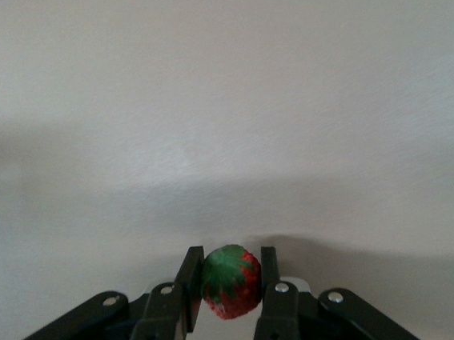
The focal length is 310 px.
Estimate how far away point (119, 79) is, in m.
0.217
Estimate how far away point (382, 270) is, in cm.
16.0
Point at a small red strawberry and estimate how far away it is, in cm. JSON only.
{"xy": [231, 270], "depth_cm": 13.4}
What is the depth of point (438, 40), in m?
0.157
